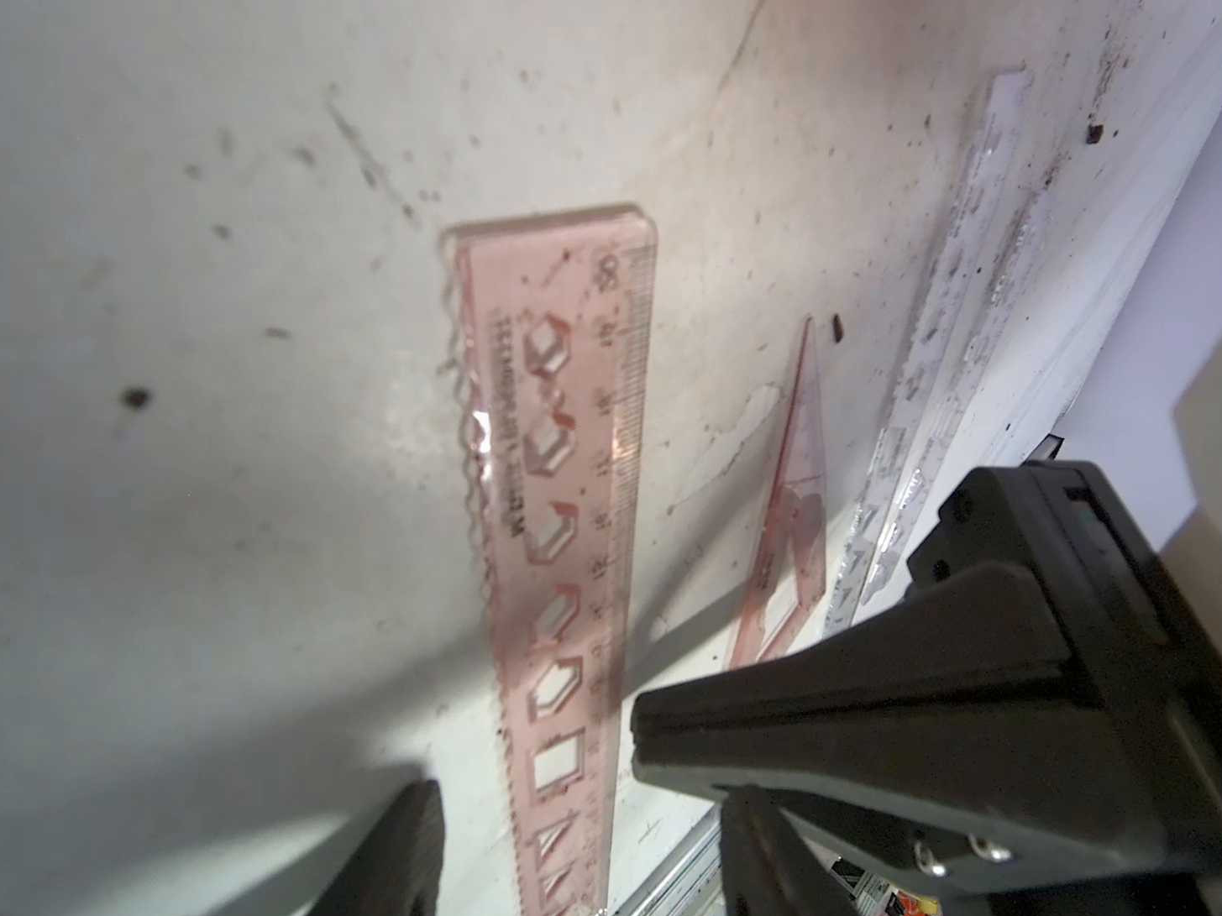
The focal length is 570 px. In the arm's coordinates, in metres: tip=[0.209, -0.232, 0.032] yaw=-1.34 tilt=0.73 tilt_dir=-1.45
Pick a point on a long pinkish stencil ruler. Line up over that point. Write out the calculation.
Long pinkish stencil ruler: at (561, 523)
Going straight down, the gripper lands at: (517, 734)
Offset right in the image ~ 0.011 m
Offset up in the image ~ 0.042 m
Image right, in the arm's axes = (cos(yaw), sin(yaw)) = (cos(-1.34), sin(-1.34)) = (0.229, -0.973)
Image up, in the arm's axes = (-sin(yaw), cos(yaw)) = (0.973, 0.229)
Move = offset right * image right + offset up * image up = 0.011 * (0.229, -0.973) + 0.042 * (0.973, 0.229) = (0.043, -0.001) m
New position = tip + move = (0.209, -0.232) + (0.043, -0.001) = (0.252, -0.233) m
Length of the move = sqrt(0.043**2 + (-0.001)**2) = 0.043 m
Lined up before moving (within 0.02 m)? 0.043 >= 0.02, so no
